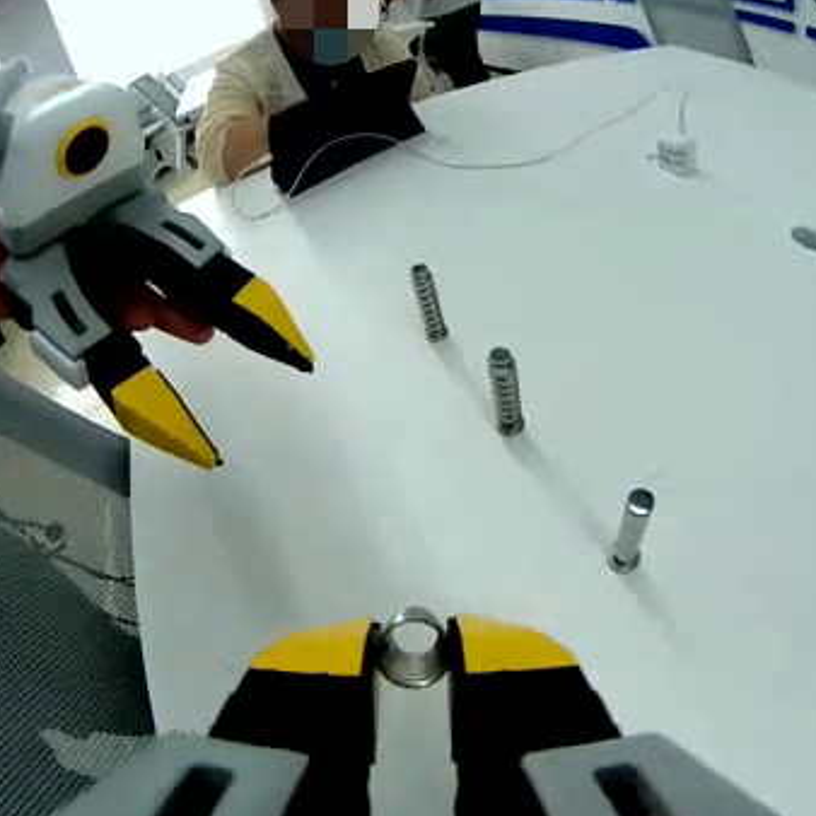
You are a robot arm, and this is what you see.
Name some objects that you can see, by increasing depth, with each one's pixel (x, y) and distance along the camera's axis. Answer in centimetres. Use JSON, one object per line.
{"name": "metal pin", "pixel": [624, 554], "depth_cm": 20.7}
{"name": "metal pin", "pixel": [500, 363], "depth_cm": 25.3}
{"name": "metal pin", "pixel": [423, 283], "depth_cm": 32.8}
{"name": "white power adapter", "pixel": [677, 153], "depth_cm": 43.1}
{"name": "black laptop", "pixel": [315, 141], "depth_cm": 61.0}

